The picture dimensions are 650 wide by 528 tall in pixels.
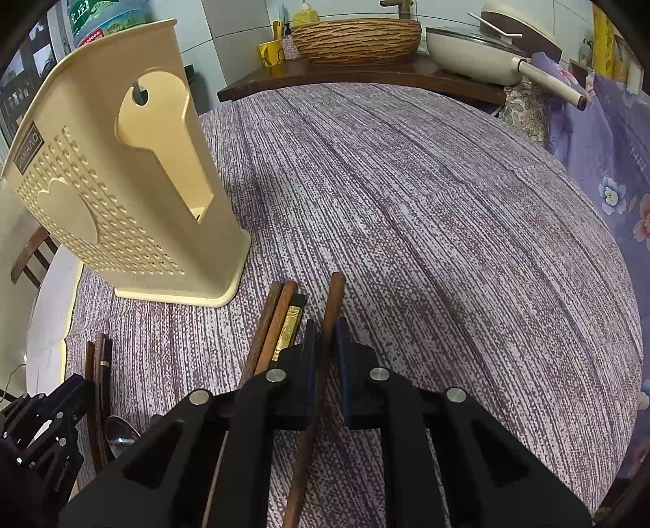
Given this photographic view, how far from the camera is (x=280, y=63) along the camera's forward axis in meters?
0.699

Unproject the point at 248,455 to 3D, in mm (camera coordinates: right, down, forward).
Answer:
(-18, 45, 43)

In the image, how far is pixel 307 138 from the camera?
9.98 inches

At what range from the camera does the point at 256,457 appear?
4.3 cm

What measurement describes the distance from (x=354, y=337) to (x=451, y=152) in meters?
0.209

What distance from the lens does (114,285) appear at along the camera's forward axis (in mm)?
151

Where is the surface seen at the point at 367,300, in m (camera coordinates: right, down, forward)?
(0.024, 0.021, 0.137)

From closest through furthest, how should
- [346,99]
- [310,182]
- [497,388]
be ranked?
[497,388], [310,182], [346,99]

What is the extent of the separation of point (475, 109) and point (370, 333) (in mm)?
385

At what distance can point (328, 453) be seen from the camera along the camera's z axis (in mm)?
93

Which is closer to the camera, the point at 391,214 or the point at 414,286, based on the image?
the point at 414,286

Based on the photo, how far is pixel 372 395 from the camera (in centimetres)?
6.9

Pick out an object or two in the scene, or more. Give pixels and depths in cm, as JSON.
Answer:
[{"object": "cream holder", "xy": [121, 195], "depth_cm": 7.0}]

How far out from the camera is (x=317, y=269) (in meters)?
0.153

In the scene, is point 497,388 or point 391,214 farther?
point 391,214

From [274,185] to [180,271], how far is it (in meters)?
0.121

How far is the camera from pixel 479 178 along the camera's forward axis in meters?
0.185

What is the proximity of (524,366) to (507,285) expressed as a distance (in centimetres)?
5.3
